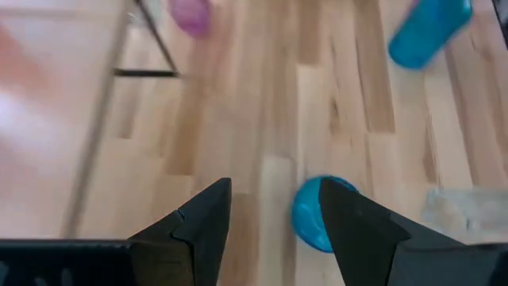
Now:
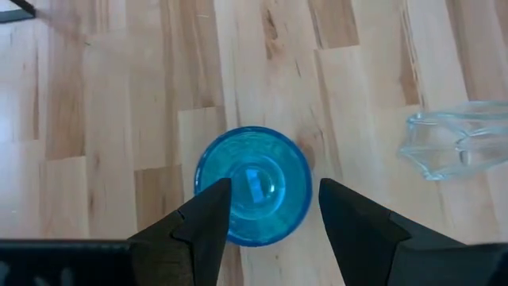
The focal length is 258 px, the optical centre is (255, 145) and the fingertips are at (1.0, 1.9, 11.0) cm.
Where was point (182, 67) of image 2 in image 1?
[271, 126]
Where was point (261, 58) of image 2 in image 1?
[326, 132]
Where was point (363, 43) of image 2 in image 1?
[398, 133]
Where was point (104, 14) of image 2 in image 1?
[221, 84]
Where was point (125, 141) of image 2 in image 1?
[223, 170]
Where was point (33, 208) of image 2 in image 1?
[148, 207]
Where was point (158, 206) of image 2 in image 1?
[240, 224]
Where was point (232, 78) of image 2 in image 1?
[304, 140]
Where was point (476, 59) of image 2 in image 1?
[479, 157]
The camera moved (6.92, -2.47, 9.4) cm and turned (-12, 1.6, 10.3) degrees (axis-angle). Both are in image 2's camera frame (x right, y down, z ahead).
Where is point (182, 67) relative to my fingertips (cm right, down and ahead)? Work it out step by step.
Match in image 1: (271, 126)
Lens distortion: small
Without the rotation = (271, 126) rotated by (12, -1.6, -10.3) degrees = (256, 68)
Disparity in x = 256 - 182 = 74 px
Pixels from centre = 256 - 255 = 1 px
Depth = (focal length * move right - pixels from centre * move ahead) / disparity = (258 * 6.92 - 1 * 9.4) / 74 = (1785.36 - 9.4) / 74 = 1775.96 / 74 = 24.0 cm
Right of the camera = (x - centre x) * depth / focal length = (182 - 255) * 24.0 / 258 = -6.8 cm
Down from the camera = (y - centre y) * depth / focal length = (67 - 145) * 24.0 / 258 = -7.3 cm
From the fingertips = (right, down, depth) - fingertips = (-6.8, -7.3, 24.0) - (1.0, 1.9, 11.0) = (-7.8, -9.2, 13.0) cm
Between the fingers? no
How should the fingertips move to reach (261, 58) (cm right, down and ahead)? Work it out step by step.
Match in image 1: (326, 132)
Lens distortion: small
Without the rotation = (326, 132) rotated by (12, -1.6, -10.3) degrees = (312, 65)
Disparity in x = 312 - 261 = 51 px
Pixels from centre = 312 - 255 = 57 px
Depth = (focal length * move right - pixels from centre * move ahead) / disparity = (258 * 6.92 - 57 * 9.4) / 51 = (1785.36 - 535.8) / 51 = 1249.56 / 51 = 24.5 cm
Right of the camera = (x - centre x) * depth / focal length = (261 - 255) * 24.5 / 258 = 0.6 cm
Down from the camera = (y - centre y) * depth / focal length = (58 - 145) * 24.5 / 258 = -8.3 cm
From the fingertips = (right, down, depth) - fingertips = (0.6, -8.3, 24.5) - (1.0, 1.9, 11.0) = (-0.4, -10.2, 13.5) cm
Between the fingers? no
